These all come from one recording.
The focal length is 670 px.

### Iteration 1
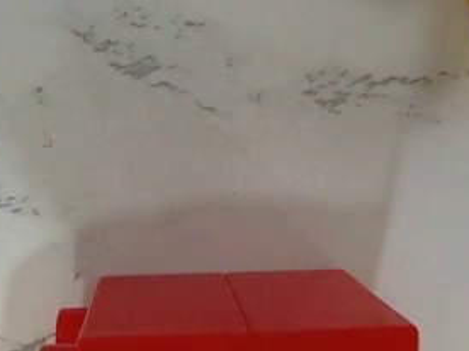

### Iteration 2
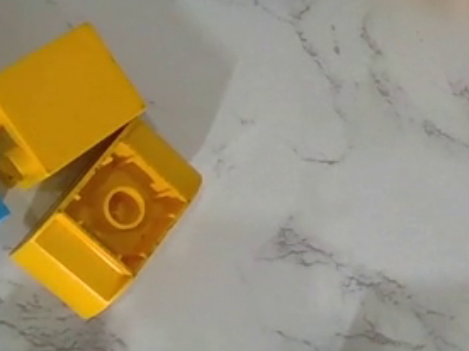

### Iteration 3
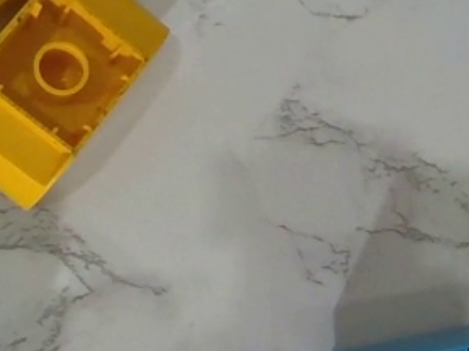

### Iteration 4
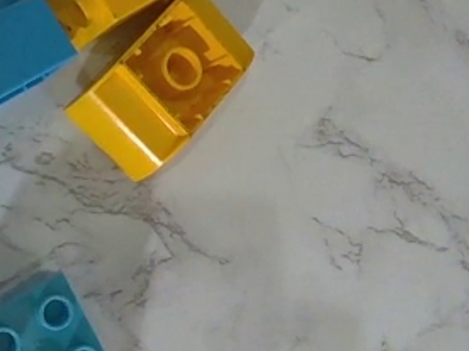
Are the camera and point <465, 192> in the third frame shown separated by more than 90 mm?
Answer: Yes.
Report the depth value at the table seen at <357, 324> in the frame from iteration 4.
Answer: 260 mm.
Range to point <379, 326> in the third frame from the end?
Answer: 275 mm.
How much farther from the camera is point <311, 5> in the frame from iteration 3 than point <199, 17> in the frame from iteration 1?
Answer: 114 mm.
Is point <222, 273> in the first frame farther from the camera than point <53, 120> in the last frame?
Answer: No.
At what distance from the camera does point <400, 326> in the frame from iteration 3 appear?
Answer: 222 mm.
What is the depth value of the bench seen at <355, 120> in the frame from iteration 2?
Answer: 286 mm.
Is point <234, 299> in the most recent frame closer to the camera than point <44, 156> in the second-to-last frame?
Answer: No.
